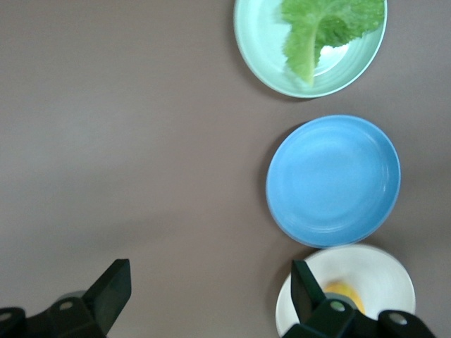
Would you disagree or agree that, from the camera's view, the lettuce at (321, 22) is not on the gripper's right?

disagree

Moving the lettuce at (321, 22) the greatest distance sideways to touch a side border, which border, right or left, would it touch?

left

